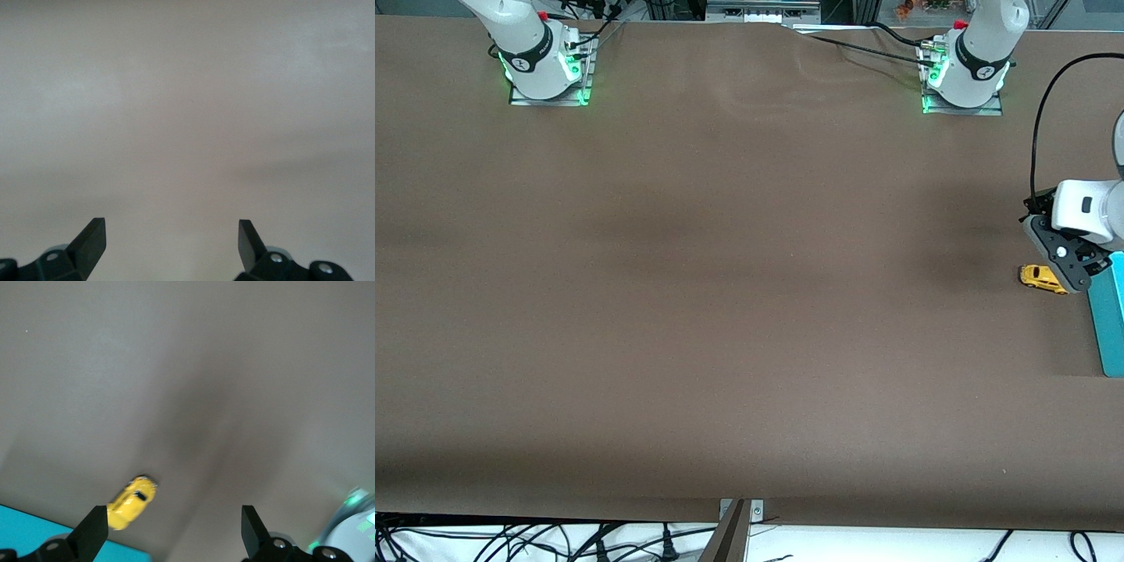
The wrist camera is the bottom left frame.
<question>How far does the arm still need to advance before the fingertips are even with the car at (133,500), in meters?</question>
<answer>Around 0.207 meters forward.</answer>
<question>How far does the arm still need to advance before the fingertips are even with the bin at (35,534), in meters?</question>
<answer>Around 0.167 meters forward.</answer>
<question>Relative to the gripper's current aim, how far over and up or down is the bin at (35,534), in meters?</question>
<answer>Adjust 0.223 meters to the left and 0.121 meters down.</answer>
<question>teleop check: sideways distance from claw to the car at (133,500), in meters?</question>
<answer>Close to 0.083 meters to the left.</answer>
